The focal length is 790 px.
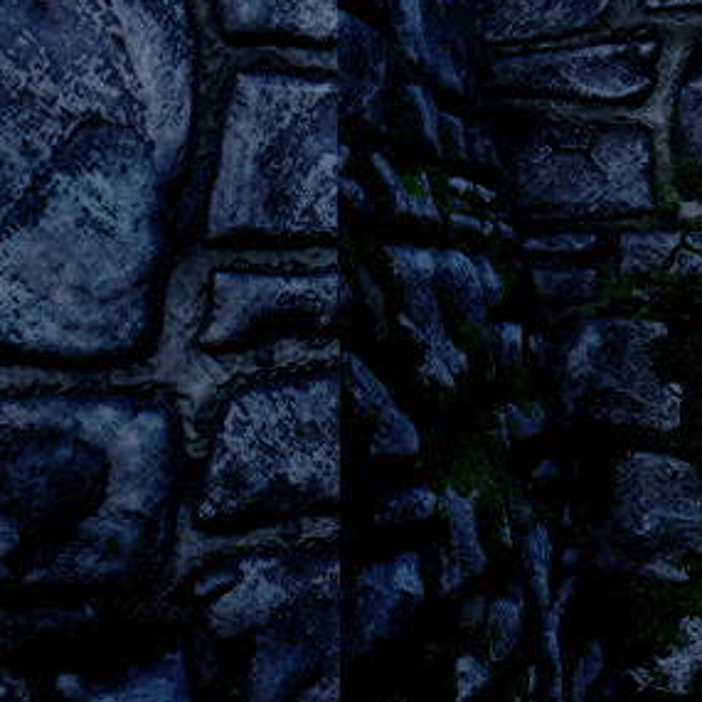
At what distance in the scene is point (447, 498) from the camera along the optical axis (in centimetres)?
254

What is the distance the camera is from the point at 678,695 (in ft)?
13.5

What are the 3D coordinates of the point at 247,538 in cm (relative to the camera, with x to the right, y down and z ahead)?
(-25, 45, 181)

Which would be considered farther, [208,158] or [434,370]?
[434,370]

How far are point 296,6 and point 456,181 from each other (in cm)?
180

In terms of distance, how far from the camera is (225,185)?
171 centimetres

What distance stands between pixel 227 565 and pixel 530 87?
3092mm

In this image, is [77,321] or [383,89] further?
[383,89]

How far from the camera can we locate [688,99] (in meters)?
3.86

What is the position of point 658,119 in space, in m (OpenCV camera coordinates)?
(1.40, -1.03, 3.90)

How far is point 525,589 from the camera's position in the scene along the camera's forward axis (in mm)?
3016

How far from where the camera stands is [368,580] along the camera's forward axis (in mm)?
2167

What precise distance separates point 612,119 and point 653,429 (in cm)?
150

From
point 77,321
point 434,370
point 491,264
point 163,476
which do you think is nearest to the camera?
point 77,321

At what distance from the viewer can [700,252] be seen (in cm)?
389

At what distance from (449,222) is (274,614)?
189 cm

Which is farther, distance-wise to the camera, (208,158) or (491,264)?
(491,264)

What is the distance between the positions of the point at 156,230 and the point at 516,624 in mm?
1971

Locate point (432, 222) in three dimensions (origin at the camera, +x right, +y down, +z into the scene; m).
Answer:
(0.29, -0.46, 3.04)

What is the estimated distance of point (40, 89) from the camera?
1533 millimetres

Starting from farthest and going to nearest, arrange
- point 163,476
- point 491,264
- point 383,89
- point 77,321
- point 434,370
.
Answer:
point 491,264 → point 383,89 → point 434,370 → point 163,476 → point 77,321

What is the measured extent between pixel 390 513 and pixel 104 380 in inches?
40.0

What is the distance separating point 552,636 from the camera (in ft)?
10.3
